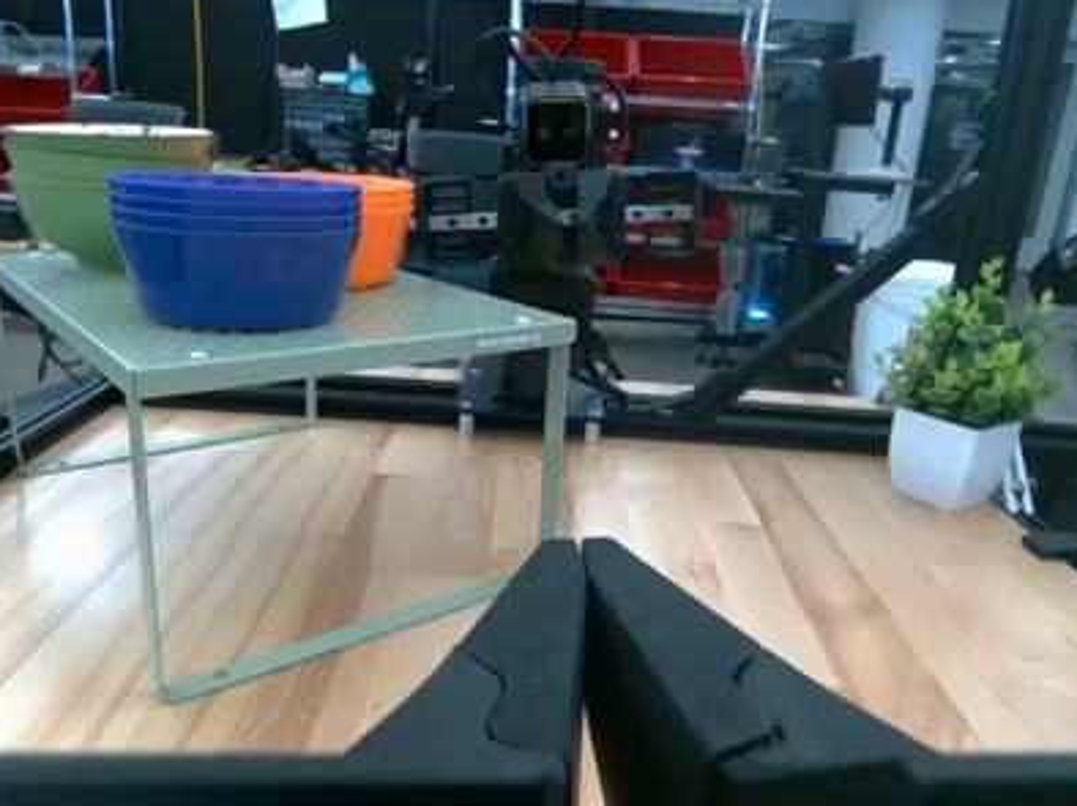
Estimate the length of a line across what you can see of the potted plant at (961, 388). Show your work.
Physical size ~ 14.7 cm
Edge pixels: (897, 486), (1011, 312)
Size in the image = sqrt((1011 - 897)**2 + (486 - 312)**2) = 208 px
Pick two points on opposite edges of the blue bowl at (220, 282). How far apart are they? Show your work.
Physical size ~ 9.6 cm
Edge pixels: (130, 274), (346, 282)
Size in the image = sqrt((346 - 130)**2 + (282 - 274)**2) = 216 px
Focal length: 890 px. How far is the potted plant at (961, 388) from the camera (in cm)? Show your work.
Distance from the camera = focal length * physical size / size in the image = 890 * 14.7 / 208 = 62.9 cm
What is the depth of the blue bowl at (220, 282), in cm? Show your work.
Distance from the camera = focal length * physical size / size in the image = 890 * 9.6 / 216 = 39.6 cm
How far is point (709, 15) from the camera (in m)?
4.05
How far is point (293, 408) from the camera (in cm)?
75.8
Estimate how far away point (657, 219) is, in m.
0.58
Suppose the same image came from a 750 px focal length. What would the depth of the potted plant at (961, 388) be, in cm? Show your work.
Distance from the camera = focal length * physical size / size in the image = 750 * 14.7 / 208 = 53.0 cm
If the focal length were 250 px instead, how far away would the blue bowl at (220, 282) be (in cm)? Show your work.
Distance from the camera = focal length * physical size / size in the image = 250 * 9.6 / 216 = 11.1 cm
